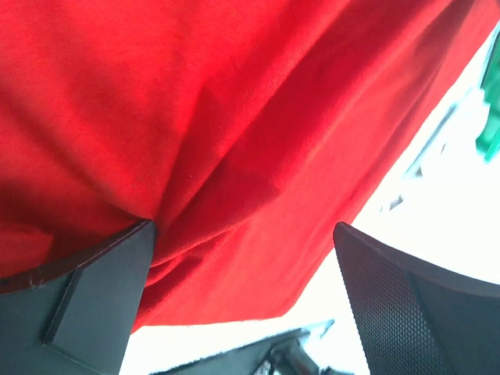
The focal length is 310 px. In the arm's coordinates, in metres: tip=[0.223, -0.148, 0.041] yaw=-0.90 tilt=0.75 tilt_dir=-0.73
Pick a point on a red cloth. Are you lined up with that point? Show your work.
Red cloth: at (242, 124)
Spot straight below the gripper: (233, 220)
Offset right in the image ≈ 0.021 m
Offset up in the image ≈ 0.038 m
Image right, in the arm's axes = (cos(yaw), sin(yaw)) = (cos(-0.90), sin(-0.90)) = (0.622, -0.783)
Image up, in the arm's axes = (-sin(yaw), cos(yaw)) = (0.783, 0.622)
Move = offset right * image right + offset up * image up = 0.021 * (0.622, -0.783) + 0.038 * (0.783, 0.622) = (0.043, 0.007) m
New position = tip + move = (0.223, -0.148) + (0.043, 0.007) = (0.266, -0.141) m
Length of the move = sqrt(0.043^2 + 0.007^2) = 0.044 m
Lined up (within 0.02 m)? 0.044 >= 0.02, so no
